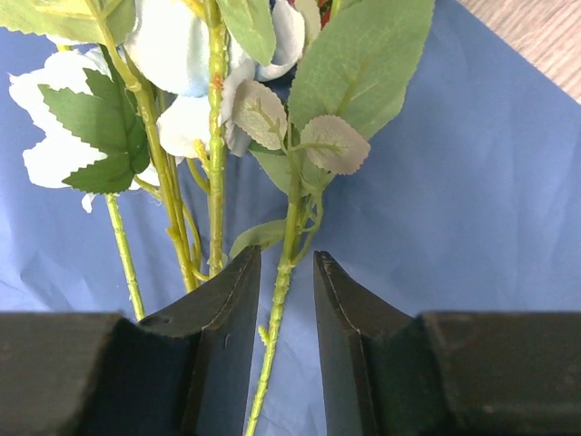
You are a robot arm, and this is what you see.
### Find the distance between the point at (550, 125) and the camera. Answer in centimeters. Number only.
10.7

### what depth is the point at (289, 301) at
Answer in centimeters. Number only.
16.5

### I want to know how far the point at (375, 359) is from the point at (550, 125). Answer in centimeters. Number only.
10.1

